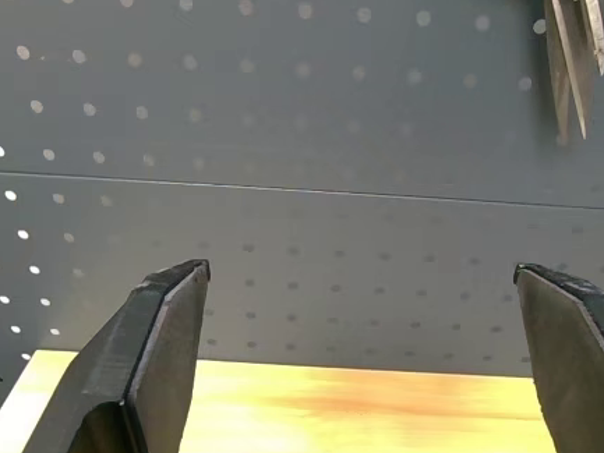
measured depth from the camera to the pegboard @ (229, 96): 9.6 in
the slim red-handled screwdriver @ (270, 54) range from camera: no slim red-handled screwdriver in view
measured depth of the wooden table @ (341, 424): 12.0 in
